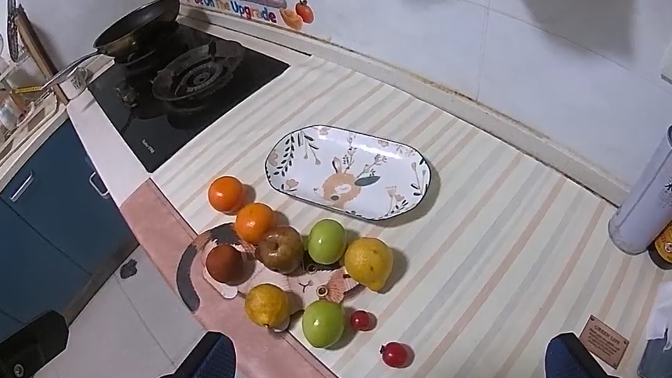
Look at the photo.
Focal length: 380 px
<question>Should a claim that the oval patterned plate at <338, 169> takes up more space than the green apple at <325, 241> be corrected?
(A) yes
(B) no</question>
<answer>B</answer>
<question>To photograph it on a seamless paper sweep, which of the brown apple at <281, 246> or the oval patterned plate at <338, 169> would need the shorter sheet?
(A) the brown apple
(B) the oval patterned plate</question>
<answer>A</answer>
